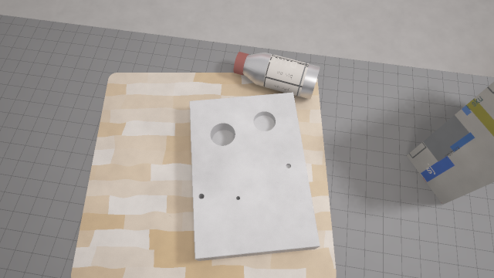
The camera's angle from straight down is 24 deg.
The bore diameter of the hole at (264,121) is 0.028 metres.
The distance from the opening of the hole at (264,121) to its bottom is 0.011 metres.
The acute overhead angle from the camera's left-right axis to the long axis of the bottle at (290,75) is 18 deg.
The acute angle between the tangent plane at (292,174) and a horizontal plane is 0 deg.
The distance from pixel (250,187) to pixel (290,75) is 0.155 metres.
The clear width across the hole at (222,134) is 0.031 metres.
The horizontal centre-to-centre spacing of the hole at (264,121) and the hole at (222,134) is 0.055 metres.
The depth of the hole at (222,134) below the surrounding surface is 0.020 metres.
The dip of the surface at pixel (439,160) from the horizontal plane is 90 deg.
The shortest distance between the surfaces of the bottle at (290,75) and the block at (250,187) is 0.004 metres.
